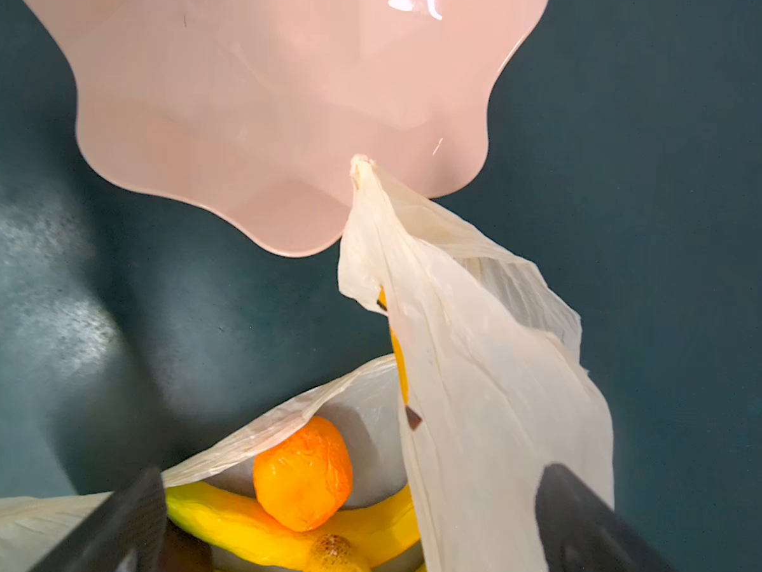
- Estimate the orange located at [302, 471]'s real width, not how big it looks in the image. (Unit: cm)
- roughly 5.5 cm
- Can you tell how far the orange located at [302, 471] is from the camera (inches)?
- Estimated at 9.5 in.
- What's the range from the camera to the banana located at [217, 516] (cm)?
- I'd estimate 23.9 cm.
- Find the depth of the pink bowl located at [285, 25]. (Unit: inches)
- 10.4 in from the camera.
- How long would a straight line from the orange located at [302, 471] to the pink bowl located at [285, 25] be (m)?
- Roughly 0.248 m in a straight line.
